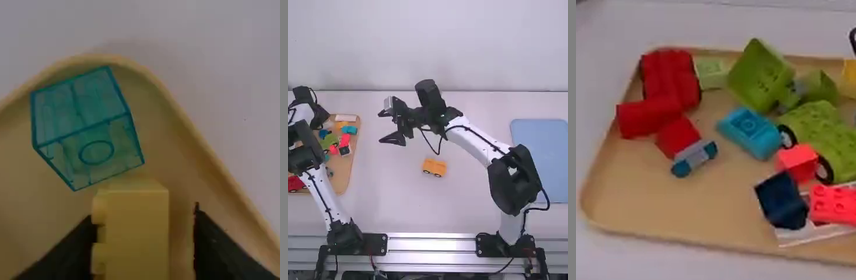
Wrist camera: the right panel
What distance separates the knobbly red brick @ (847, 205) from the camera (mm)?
Approximately 414 mm.
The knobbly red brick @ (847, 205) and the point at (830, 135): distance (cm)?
Straight line: 8.4 cm.
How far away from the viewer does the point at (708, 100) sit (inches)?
Roughly 21.3 in.
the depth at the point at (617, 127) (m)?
Its depth is about 0.512 m.
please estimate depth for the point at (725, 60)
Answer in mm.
That's 592 mm.
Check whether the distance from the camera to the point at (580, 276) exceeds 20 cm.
Yes.
